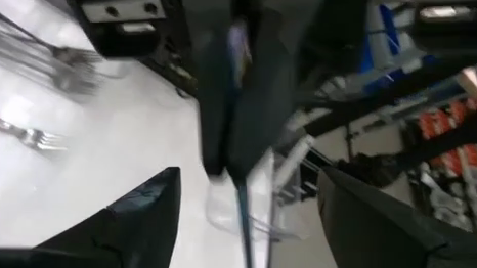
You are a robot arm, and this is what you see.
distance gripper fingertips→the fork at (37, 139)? 443 millimetres.
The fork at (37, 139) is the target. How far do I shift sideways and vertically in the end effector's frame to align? 265 millimetres left; 119 millimetres down.
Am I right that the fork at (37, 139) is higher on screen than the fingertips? Yes.
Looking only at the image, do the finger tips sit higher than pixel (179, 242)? Yes.
